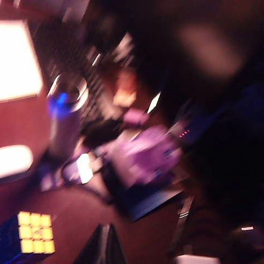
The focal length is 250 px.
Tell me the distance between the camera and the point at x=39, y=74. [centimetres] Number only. 71.2
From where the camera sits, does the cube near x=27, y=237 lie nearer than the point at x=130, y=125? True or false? true
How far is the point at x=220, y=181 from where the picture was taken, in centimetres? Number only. 64.1
